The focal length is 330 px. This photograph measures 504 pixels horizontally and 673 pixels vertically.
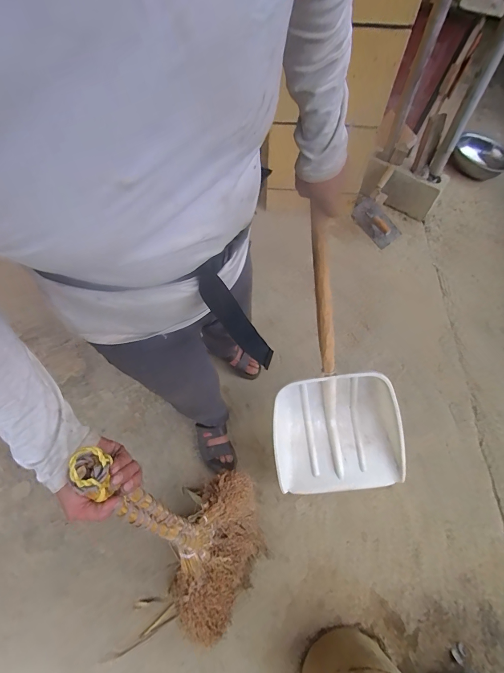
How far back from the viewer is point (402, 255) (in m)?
1.582

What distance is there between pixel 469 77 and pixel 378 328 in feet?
4.117

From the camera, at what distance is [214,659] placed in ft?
3.010

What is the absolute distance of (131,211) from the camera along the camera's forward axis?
22.9 cm

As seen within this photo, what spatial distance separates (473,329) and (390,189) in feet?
2.544

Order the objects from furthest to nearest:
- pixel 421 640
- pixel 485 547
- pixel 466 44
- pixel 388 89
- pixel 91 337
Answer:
pixel 466 44 → pixel 388 89 → pixel 485 547 → pixel 421 640 → pixel 91 337

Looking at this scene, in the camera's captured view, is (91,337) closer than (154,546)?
Yes

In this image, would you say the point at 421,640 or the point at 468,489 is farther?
the point at 468,489

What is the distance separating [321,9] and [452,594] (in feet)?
4.403

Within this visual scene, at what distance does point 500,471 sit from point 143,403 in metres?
1.253

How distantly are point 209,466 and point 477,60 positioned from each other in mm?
2033

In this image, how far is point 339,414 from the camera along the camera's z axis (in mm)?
1011

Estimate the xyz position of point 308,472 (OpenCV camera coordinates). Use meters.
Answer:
(0.172, 0.417, 1.023)

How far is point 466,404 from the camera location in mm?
1200

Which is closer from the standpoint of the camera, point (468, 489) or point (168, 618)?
point (168, 618)

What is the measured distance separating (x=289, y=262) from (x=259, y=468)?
2.802 ft

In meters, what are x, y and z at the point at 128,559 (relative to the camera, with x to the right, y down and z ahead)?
(-0.384, 0.696, 1.043)

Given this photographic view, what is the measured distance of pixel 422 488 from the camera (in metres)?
1.097

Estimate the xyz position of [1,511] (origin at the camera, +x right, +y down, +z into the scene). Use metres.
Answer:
(-0.823, 0.576, 1.097)

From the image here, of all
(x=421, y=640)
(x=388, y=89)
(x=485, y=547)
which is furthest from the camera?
(x=388, y=89)

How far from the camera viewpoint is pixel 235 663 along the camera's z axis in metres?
0.913

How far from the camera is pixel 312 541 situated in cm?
102.9

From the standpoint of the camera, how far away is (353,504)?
1067 mm
